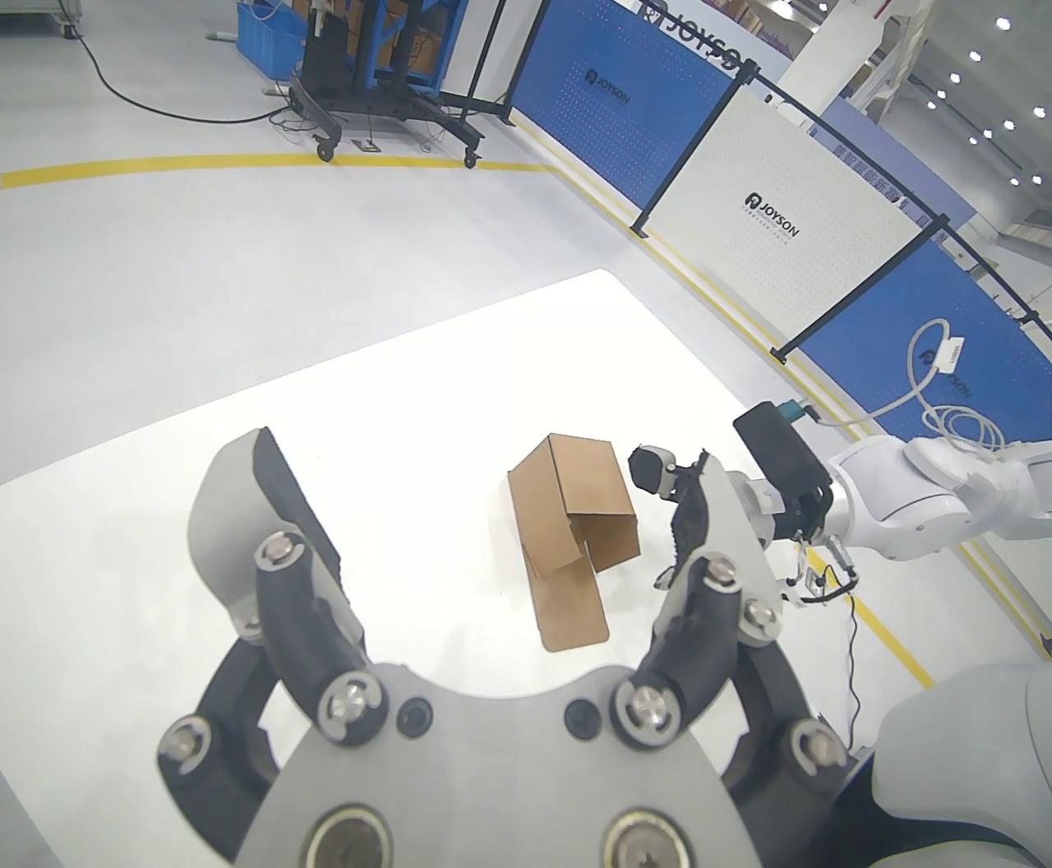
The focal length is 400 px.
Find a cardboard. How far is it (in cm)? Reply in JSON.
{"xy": [575, 480], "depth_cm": 35.9}
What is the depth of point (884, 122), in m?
2.85
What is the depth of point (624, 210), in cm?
308.2
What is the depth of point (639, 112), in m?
2.69
